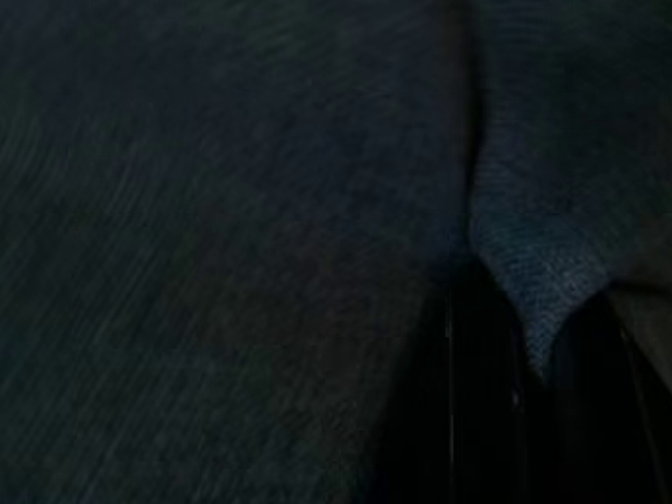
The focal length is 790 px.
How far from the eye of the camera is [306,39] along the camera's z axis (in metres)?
0.094

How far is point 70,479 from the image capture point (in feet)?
0.257

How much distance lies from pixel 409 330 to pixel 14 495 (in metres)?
0.045

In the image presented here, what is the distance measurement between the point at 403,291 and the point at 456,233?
1.1cm

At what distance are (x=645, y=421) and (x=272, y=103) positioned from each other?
5.4cm

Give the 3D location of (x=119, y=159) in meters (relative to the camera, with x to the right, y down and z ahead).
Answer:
(-0.023, -0.010, 0.088)

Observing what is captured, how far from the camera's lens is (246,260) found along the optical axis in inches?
3.44

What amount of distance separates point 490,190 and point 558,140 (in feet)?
0.034

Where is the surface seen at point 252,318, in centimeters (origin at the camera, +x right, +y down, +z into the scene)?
(-0.8, 0.7, 8.6)

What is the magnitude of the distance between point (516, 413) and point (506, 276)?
0.019 meters

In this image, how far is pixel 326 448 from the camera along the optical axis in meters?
0.085

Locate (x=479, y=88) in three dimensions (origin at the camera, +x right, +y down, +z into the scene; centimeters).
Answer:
(1.8, -2.1, 9.7)

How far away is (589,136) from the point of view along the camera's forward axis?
9.2 cm

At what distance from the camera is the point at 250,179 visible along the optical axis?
9.1cm

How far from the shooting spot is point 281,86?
0.093 m

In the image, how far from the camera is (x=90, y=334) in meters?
0.082

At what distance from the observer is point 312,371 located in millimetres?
86
